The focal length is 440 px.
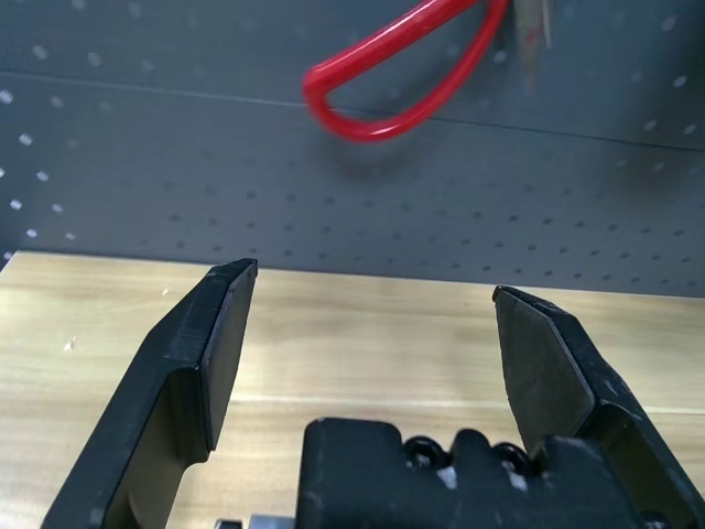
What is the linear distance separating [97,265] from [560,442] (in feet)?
1.057

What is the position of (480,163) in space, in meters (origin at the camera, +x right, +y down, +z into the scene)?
(0.076, -0.060, 0.253)

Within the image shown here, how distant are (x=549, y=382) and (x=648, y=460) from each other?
0.024m

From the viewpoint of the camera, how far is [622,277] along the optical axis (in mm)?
329

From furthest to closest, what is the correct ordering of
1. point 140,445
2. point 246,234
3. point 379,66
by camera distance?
1. point 246,234
2. point 379,66
3. point 140,445

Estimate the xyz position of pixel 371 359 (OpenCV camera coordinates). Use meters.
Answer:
(0.012, 0.056, 0.260)

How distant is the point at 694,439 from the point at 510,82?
213 mm

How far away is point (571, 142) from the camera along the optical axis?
0.247 m

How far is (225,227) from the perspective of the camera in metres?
0.275

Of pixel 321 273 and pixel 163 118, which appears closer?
pixel 163 118

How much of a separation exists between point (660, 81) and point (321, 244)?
20.9 cm

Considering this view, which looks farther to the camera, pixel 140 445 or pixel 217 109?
pixel 217 109

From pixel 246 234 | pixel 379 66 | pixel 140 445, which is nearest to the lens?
pixel 140 445

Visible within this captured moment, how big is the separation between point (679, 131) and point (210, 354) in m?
0.283

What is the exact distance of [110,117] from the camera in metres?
0.219

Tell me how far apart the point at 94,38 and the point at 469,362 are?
0.835 ft

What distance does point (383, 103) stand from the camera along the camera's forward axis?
8.75 inches

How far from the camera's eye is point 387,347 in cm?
26.7

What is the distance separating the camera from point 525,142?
24.5cm

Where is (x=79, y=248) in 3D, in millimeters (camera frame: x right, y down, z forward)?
(-175, -12, 279)

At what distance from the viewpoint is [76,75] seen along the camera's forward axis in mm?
204

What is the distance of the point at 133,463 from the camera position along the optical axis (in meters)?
0.065
